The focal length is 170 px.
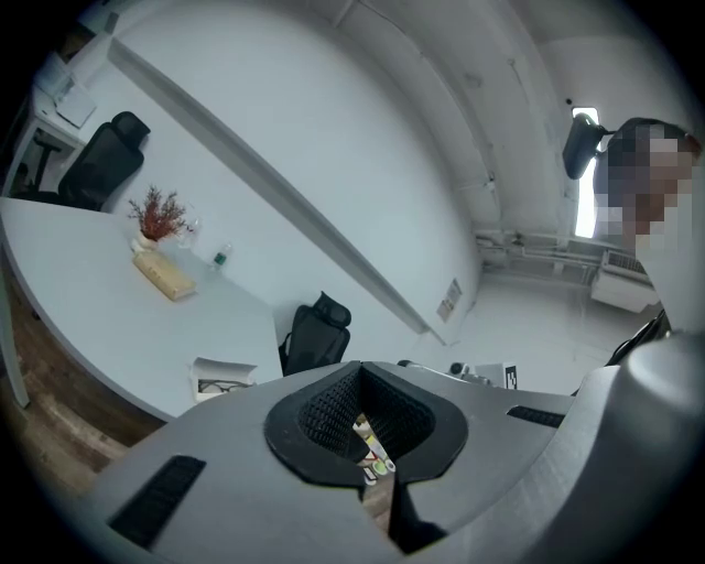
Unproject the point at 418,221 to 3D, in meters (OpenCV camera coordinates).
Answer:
(0.604, -0.581, 1.533)

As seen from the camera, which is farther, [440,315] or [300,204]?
[440,315]

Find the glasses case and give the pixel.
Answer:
(224, 378)

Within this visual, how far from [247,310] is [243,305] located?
0.041 m

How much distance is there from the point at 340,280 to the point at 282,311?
52.7 cm

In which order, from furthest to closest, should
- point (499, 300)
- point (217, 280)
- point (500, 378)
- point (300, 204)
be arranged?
point (499, 300)
point (300, 204)
point (217, 280)
point (500, 378)

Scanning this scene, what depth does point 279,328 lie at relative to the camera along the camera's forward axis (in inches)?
46.36

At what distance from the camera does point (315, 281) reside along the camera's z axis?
127.1 cm

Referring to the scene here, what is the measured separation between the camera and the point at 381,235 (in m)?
1.336

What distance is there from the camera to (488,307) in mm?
2315

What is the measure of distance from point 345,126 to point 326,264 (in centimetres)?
110.1

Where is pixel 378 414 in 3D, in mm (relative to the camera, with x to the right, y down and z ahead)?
(13, 81, 84)

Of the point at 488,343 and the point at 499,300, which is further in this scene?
the point at 499,300

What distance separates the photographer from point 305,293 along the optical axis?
1246 mm

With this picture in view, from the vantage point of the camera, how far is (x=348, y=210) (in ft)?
3.768

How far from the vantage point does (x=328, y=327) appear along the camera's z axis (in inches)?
45.52

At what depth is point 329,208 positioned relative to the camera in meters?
1.075

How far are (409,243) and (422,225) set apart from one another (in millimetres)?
277
